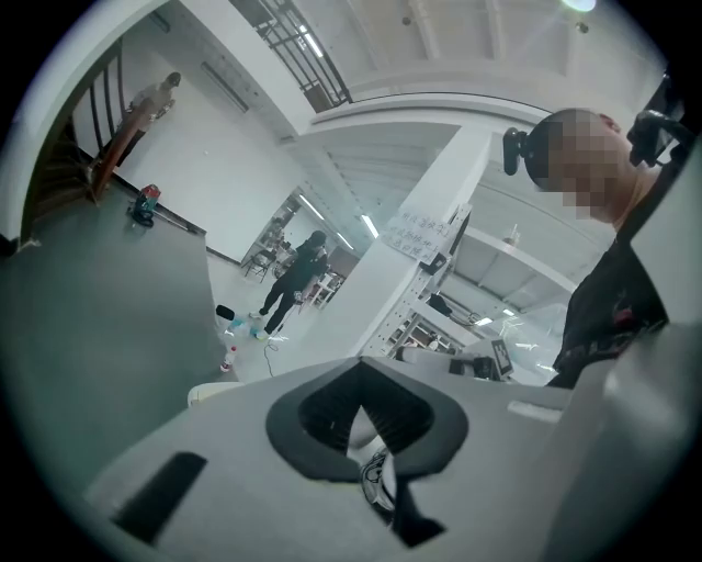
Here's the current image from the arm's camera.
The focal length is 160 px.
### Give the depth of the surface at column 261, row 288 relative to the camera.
Estimated at 3.260 m.

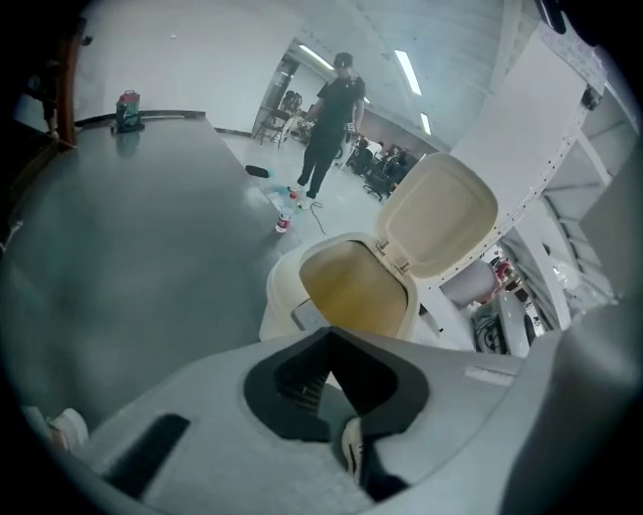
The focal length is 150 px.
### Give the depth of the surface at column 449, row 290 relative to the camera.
Estimated at 0.557 m.

